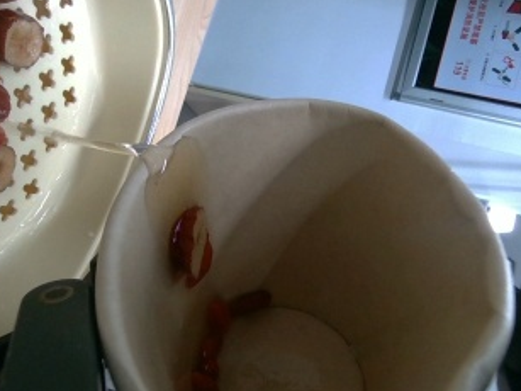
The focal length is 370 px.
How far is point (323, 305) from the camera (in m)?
0.139
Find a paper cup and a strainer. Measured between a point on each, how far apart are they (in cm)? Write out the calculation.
Paper cup: pixel (367, 249), depth ~ 11.0 cm
Strainer: pixel (89, 204), depth ~ 14.3 cm
Offset across the image ~ 9.9 cm
Depth offset = 14.3 - 11.0 = 3.3 cm
Total distance = sqrt(offset across the image**2 + depth offset**2) = sqrt(9.9**2 + 3.3**2) = 10.4 cm
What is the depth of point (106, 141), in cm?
14.8
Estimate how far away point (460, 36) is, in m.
1.349
